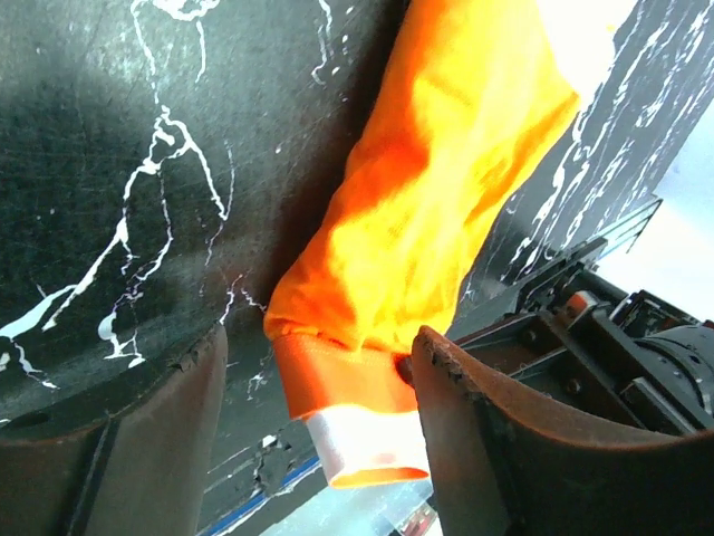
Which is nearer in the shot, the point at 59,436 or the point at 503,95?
the point at 59,436

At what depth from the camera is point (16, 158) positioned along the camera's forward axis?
0.096 m

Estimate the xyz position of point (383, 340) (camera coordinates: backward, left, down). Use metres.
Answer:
(-0.196, -0.010, 0.029)

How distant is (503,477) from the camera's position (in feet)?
0.246

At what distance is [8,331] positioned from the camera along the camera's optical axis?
0.377ft

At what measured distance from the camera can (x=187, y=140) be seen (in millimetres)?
123

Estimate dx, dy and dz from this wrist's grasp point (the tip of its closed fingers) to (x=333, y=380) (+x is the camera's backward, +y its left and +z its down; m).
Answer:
(-0.029, -0.003, 0.022)

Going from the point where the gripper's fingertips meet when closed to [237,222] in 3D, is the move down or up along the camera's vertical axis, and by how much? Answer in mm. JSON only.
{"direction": "up", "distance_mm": 34}

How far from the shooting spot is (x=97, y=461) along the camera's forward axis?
0.064m

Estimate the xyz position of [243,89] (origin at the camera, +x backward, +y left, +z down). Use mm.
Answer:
(-127, 30, -47)

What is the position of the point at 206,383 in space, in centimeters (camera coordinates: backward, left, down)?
(-12.3, 3.9, 3.0)

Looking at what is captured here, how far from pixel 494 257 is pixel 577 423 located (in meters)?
0.285

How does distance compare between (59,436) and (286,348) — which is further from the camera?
(286,348)

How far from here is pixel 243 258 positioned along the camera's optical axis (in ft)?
0.535

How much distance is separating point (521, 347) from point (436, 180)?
0.113 metres

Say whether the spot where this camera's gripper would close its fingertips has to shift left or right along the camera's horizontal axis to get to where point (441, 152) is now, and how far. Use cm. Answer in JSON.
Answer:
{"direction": "right", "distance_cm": 4.0}

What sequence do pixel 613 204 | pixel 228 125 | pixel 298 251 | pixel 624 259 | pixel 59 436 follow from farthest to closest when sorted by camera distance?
pixel 624 259, pixel 613 204, pixel 298 251, pixel 228 125, pixel 59 436

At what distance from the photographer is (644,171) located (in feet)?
1.804

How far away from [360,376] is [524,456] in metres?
0.122

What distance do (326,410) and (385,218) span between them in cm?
7.2

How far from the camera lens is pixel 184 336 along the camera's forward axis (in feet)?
0.536

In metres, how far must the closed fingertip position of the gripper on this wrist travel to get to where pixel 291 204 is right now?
0.046

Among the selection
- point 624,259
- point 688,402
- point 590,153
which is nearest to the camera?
point 688,402

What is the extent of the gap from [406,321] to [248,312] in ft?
0.215

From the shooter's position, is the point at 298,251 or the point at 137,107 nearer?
the point at 137,107

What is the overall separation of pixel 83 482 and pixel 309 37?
0.393 ft

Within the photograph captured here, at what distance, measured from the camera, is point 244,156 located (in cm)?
14.0
